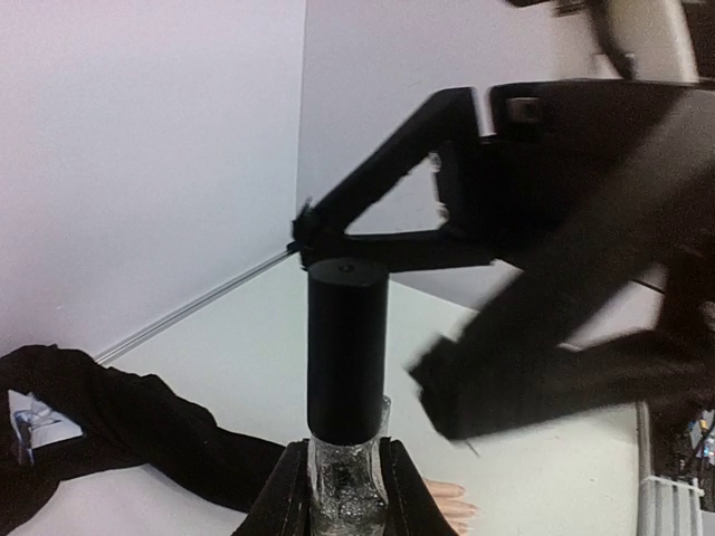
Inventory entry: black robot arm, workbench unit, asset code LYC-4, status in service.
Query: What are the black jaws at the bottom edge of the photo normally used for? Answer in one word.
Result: Gripping
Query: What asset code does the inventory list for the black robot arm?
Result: Asset code LYC-4
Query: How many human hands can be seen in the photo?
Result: One human hand can be seen.
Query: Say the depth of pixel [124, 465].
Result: 32.4 cm
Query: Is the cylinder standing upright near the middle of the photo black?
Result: Yes, the upright cylinder is black.
